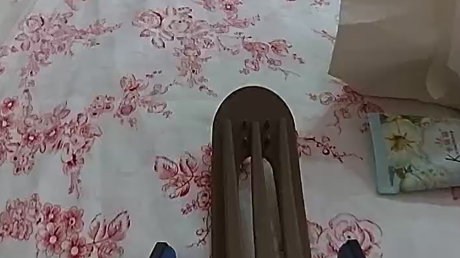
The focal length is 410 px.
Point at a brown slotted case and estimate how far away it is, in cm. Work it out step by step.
Pixel: (264, 243)
Opposite edges: (210, 253), (308, 239)
Size in pixels = √((308 − 210)² + (253 − 239)²) = 99 px
True size ≈ 3.0 cm
Depth = focal length × true size ÷ size in pixels = 410 × 3.0 ÷ 99 = 12.4 cm
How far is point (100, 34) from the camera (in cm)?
20.4
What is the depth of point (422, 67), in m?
0.16
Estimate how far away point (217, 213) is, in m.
0.13
